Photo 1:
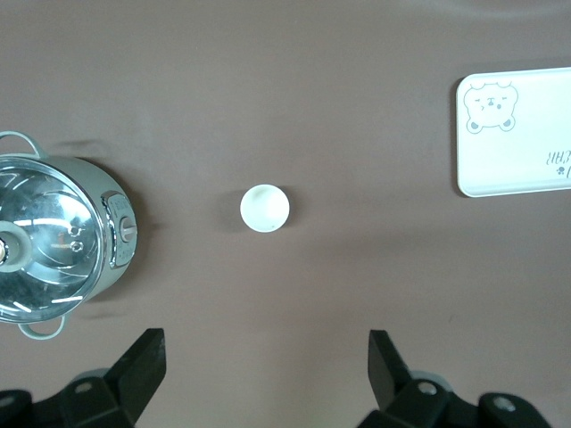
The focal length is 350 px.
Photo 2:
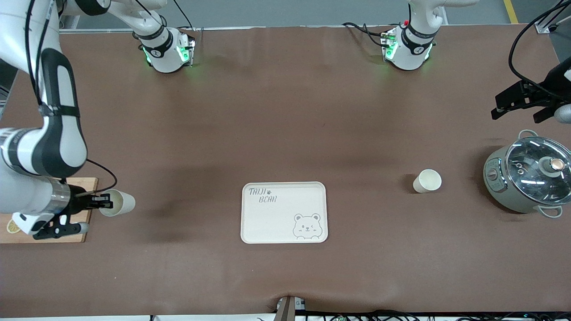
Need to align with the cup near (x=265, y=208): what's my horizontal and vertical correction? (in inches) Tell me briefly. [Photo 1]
1.1 inches left and 1.7 inches up.
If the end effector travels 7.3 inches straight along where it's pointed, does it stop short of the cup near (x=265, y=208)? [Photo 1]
Yes.
